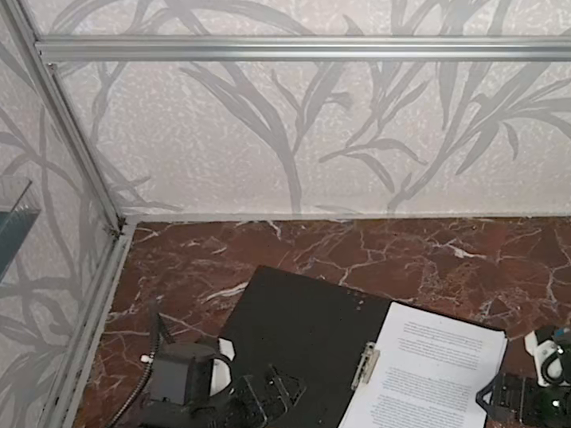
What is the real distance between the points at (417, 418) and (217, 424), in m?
0.372
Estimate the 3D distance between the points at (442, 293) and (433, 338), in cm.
10.5
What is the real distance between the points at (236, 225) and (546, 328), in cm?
68.7
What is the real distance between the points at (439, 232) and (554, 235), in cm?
23.8
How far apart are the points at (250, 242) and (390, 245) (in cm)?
28.7
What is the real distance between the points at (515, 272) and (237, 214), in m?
0.598
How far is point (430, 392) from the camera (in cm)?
97.9
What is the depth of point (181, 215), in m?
1.268
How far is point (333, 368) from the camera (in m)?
1.008
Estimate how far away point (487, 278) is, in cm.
114.1
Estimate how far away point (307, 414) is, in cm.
95.3
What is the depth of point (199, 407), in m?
0.675
